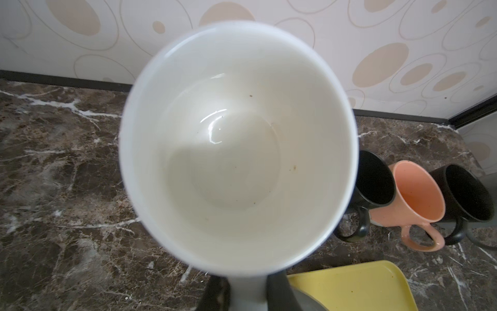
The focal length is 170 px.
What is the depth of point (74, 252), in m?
0.217
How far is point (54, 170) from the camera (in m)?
0.247
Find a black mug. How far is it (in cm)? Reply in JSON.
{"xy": [373, 193], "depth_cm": 27.8}
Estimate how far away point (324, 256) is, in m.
0.283
